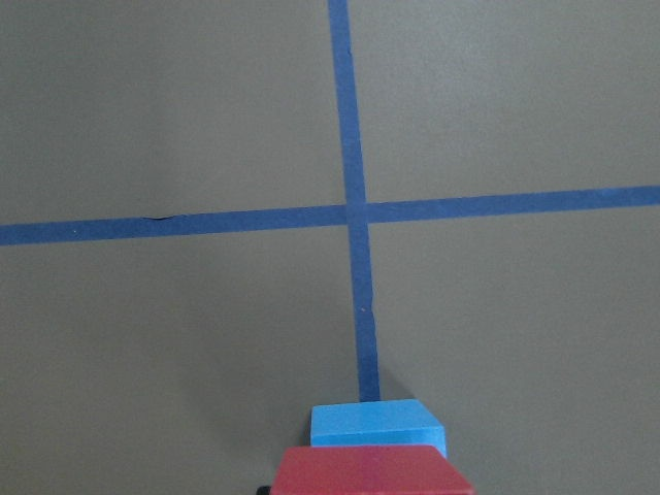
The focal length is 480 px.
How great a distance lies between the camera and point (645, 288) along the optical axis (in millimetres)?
233

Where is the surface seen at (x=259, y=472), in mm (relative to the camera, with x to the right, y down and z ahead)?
(-33, 104, 222)

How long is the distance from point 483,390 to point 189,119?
19.4 cm

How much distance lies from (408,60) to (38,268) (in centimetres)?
20.9

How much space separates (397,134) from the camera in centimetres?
23.9

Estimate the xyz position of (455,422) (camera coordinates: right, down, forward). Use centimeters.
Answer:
(5.9, 8.2, 22.6)

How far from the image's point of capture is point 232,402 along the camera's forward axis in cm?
22.5

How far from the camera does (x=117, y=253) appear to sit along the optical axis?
0.231 m

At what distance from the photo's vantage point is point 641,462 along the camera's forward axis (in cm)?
22.5

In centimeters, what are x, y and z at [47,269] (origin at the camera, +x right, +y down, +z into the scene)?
(-13.6, 1.0, 23.0)

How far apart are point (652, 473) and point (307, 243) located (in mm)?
197

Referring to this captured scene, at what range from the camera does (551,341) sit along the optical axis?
0.756 ft

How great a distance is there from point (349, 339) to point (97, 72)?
18.2 cm

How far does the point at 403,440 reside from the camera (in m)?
0.177

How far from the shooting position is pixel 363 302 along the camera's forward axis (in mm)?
231

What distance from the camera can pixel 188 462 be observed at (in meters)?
0.222

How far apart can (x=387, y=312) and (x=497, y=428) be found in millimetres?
75

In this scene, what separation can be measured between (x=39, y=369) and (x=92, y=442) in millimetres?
43

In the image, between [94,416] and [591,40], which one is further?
[591,40]
